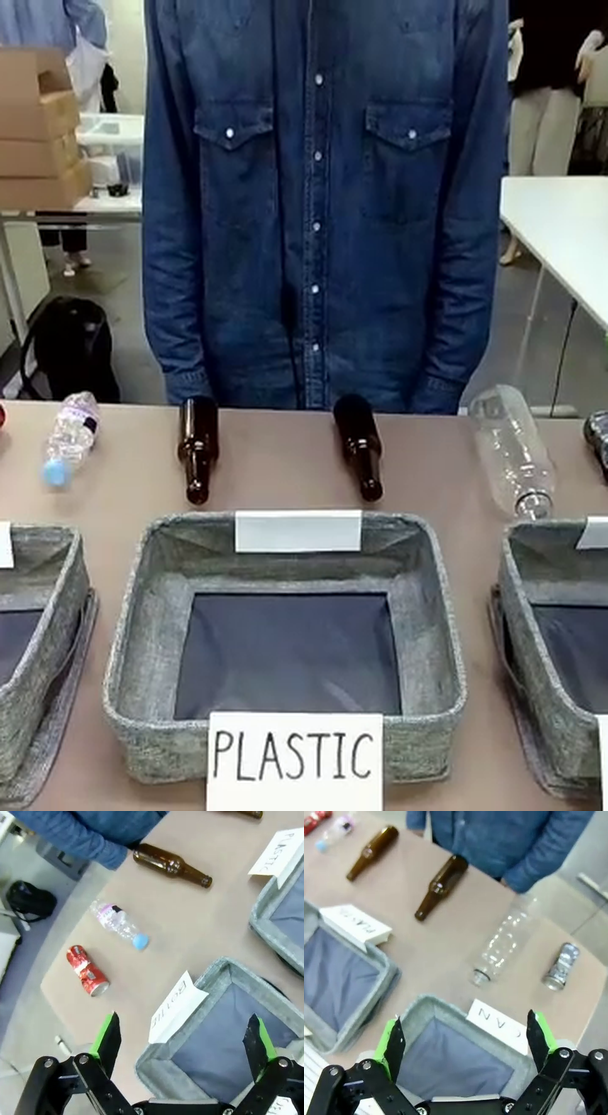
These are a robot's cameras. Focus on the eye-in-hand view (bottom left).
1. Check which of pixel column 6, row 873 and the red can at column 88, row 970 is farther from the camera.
Pixel column 6, row 873
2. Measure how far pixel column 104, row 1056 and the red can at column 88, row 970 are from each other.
About 42.9 cm
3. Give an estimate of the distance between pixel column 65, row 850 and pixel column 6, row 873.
About 290.1 cm
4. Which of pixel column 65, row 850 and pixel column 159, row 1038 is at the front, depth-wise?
Pixel column 159, row 1038
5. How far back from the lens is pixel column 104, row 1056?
About 11.1 cm
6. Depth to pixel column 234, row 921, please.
About 43.2 cm
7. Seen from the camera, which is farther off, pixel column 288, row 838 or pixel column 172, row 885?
Pixel column 172, row 885
